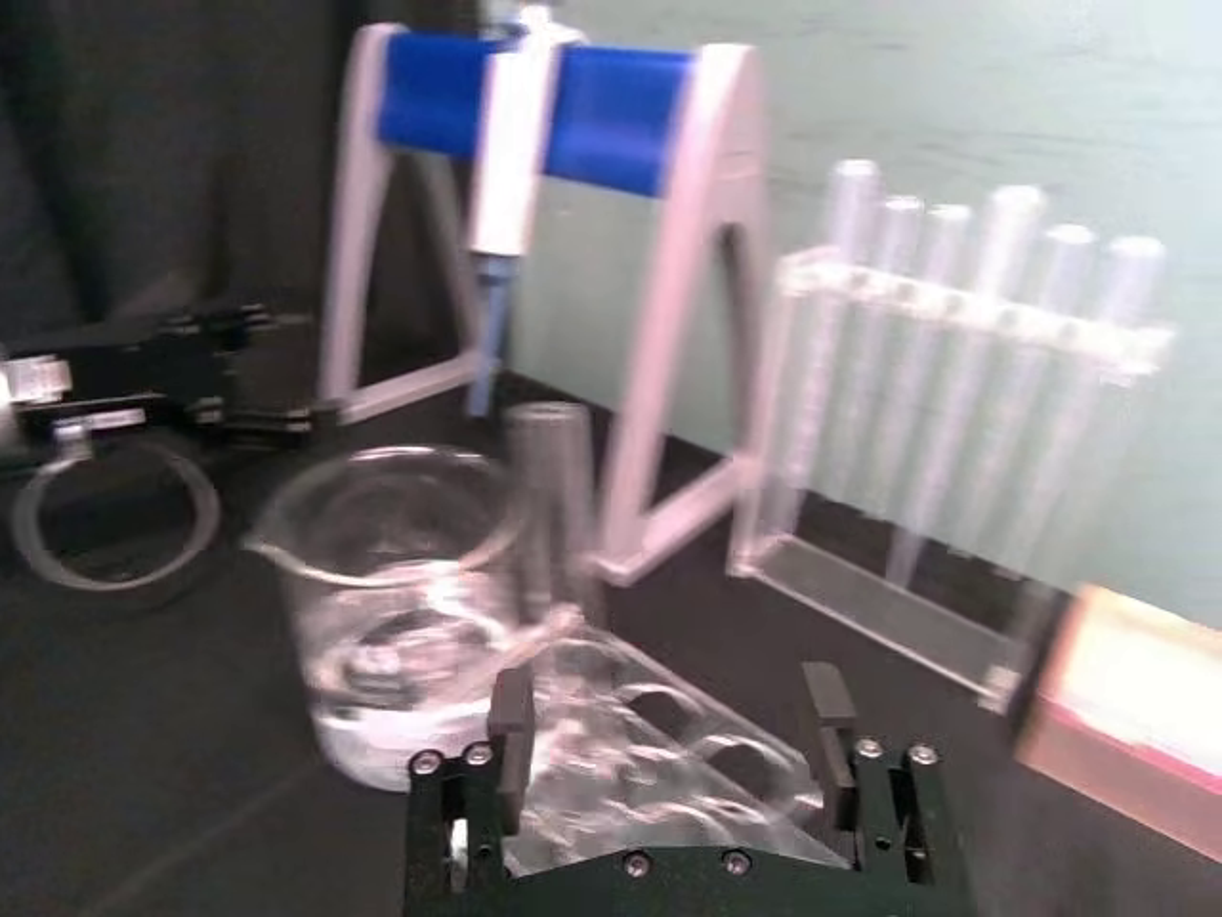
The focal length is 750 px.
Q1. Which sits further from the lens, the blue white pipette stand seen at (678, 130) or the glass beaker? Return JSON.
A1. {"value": "blue white pipette stand"}

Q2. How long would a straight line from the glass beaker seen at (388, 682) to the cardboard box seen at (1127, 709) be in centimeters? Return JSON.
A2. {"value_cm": 30.1}

